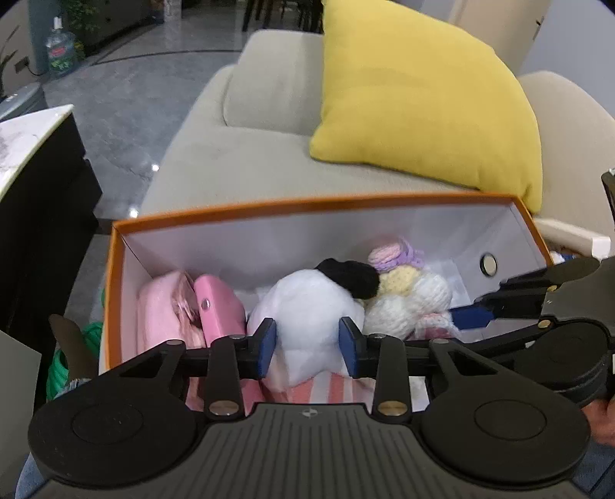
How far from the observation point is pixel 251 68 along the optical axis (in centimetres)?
39.6

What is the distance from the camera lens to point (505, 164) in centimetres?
33.8

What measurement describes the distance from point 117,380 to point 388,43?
455 mm

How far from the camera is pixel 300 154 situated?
0.353 m

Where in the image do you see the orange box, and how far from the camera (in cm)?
(308, 204), 16.4 cm

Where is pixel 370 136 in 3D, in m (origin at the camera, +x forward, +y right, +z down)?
(0.325, 0.073, -0.150)

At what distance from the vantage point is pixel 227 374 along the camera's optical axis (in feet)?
0.248

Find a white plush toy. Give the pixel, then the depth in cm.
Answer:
(308, 307), 13.1 cm

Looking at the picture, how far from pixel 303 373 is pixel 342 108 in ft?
0.993

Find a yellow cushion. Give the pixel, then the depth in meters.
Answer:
[423, 108], 0.311 meters

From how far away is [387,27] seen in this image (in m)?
0.313

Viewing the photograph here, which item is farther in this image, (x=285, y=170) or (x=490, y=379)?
(x=285, y=170)

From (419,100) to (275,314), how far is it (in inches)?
13.04

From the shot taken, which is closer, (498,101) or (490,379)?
(490,379)

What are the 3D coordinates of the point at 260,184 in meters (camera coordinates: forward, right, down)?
(0.314, -0.059, -0.084)

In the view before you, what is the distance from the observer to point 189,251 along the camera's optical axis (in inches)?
6.81

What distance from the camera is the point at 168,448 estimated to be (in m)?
0.043

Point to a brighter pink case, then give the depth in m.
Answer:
(219, 307), 0.161 m

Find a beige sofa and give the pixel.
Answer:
(238, 154)

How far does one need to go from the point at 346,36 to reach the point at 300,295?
383 millimetres

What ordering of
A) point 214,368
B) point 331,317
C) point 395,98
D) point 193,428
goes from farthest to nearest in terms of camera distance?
point 395,98, point 331,317, point 214,368, point 193,428

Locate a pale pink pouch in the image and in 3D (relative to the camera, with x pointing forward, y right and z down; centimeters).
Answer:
[162, 311], at (15.1, -9.0, 3.2)

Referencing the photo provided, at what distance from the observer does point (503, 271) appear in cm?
21.1
